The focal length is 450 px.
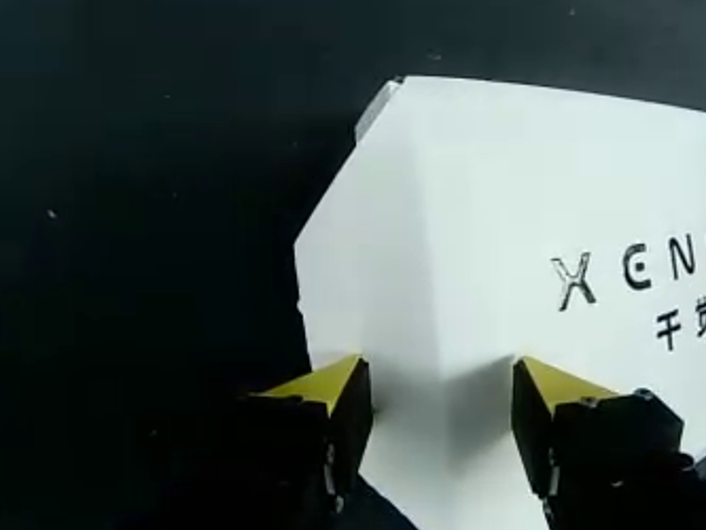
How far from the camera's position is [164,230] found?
131mm

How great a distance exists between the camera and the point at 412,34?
15.1 centimetres

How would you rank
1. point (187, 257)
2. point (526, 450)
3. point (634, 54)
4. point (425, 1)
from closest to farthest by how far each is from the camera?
point (526, 450)
point (187, 257)
point (425, 1)
point (634, 54)

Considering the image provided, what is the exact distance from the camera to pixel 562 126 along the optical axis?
11.0cm

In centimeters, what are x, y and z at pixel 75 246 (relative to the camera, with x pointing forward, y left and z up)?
(12.4, 9.0, 0.2)

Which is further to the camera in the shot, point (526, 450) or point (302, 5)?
point (302, 5)

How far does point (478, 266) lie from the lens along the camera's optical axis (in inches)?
4.02

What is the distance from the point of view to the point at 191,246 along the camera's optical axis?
0.13 metres

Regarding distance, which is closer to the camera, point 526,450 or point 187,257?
point 526,450

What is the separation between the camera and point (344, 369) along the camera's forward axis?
10.6 cm

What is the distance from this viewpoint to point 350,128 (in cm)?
14.5

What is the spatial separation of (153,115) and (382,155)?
0.08m

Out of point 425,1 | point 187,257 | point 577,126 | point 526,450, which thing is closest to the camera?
point 526,450

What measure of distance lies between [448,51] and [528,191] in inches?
3.12

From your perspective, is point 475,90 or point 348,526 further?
point 348,526

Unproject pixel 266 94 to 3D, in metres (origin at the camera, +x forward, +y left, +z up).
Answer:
(0.139, 0.030, 0.055)

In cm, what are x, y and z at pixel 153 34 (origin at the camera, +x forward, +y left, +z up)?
(13.1, 7.4, 7.5)

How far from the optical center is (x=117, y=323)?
0.415 feet

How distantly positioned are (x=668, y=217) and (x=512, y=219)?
0.211ft

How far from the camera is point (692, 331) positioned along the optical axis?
0.12 metres

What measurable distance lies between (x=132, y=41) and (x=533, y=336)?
0.515 feet

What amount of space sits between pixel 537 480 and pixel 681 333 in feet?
0.28

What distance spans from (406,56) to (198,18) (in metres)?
0.08
